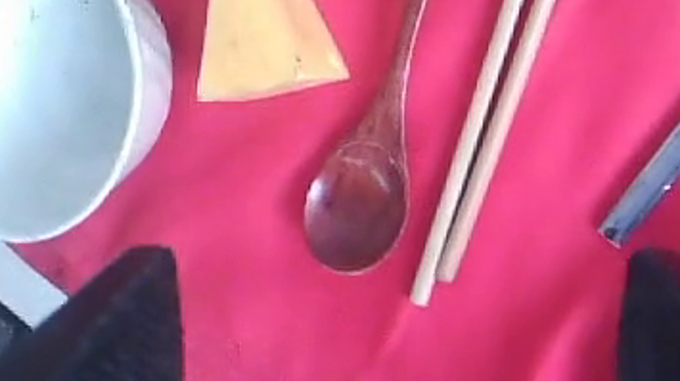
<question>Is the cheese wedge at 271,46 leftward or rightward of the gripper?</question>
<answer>left</answer>
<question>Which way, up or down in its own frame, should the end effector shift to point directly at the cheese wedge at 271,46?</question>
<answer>down</answer>
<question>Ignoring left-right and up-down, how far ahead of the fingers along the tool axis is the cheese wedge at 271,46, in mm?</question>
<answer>about 226 millimetres</answer>
